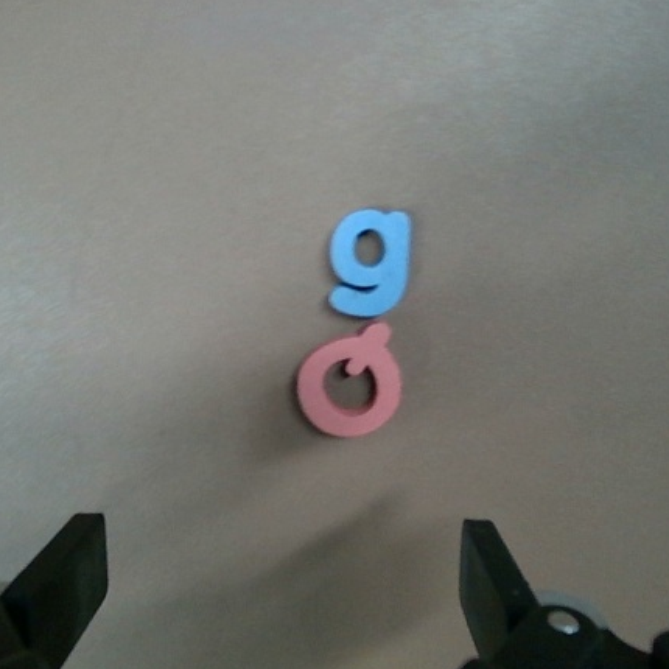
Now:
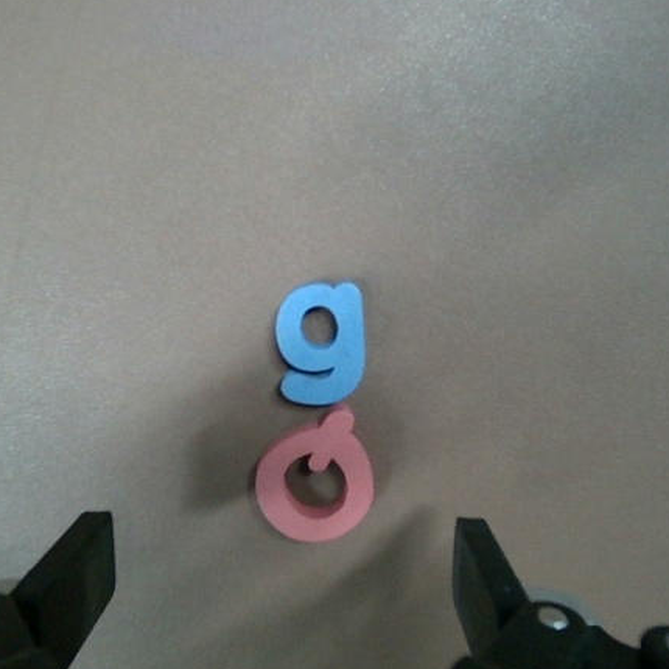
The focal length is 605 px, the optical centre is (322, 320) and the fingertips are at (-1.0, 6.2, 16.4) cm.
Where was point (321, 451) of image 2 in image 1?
[358, 358]
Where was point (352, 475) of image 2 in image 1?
[383, 382]
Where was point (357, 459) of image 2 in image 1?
[388, 368]
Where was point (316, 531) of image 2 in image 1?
[347, 427]
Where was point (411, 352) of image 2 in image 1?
[446, 280]
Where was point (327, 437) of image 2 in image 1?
[365, 346]
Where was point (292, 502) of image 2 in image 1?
[328, 400]
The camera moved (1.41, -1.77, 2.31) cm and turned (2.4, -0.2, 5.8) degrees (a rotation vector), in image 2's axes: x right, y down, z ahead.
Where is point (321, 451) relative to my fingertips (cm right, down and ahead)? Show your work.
Match in image 1: (358, 358)
Lens distortion: small
Without the rotation = (358, 358) rotated by (-2.4, 0.2, -5.8) degrees = (365, 380)
Disparity in y = 380 - 451 = -71 px
Pixels from centre = 380 - 320 = 60 px
Depth = (focal length * move down - pixels from centre * move ahead) / disparity = (605 * (-1.77) - 60 * 2.31) / (-71) = (-1070.85 - 138.6) / (-71) = -1209.45 / (-71) = 17.0 cm
Right of the camera = (x - centre x) * depth / focal length = (321 - 322) * 17.0 / 605 = 0.0 cm
Down from the camera = (y - centre y) * depth / focal length = (451 - 320) * 17.0 / 605 = 3.7 cm
Offset = (right, down, depth) - fingertips = (0.0, 3.7, 17.0) - (-1.0, 6.2, 16.4) = (1.0, -2.5, 0.6) cm
Is that point where the fingertips would close? no
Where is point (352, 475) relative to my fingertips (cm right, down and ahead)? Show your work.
Match in image 1: (383, 382)
Lens distortion: small
Without the rotation = (383, 382) rotated by (-2.4, 0.2, -5.8) degrees = (393, 401)
Disparity in y = 401 - 475 = -74 px
Pixels from centre = 401 - 320 = 81 px
Depth = (focal length * move down - pixels from centre * move ahead) / disparity = (605 * (-1.77) - 81 * 2.31) / (-74) = (-1070.85 - 187.11) / (-74) = -1257.96 / (-74) = 17.0 cm
Right of the camera = (x - centre x) * depth / focal length = (352 - 322) * 17.0 / 605 = 0.8 cm
Down from the camera = (y - centre y) * depth / focal length = (475 - 320) * 17.0 / 605 = 4.4 cm
Offset = (right, down, depth) - fingertips = (0.8, 4.4, 17.0) - (-1.0, 6.2, 16.4) = (1.8, -1.8, 0.6) cm
Is that point where the fingertips would close? maybe
